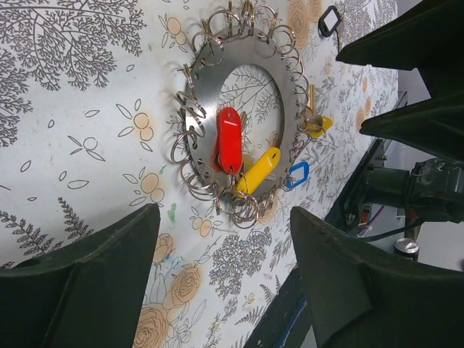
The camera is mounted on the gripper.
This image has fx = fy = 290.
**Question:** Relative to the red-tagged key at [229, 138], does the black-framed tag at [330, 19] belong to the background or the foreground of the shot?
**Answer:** The background

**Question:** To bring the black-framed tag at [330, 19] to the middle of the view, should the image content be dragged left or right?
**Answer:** Left

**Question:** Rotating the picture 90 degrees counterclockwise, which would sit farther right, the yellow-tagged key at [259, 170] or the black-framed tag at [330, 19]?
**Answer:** The yellow-tagged key

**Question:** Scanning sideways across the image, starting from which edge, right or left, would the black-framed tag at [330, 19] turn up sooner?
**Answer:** Right

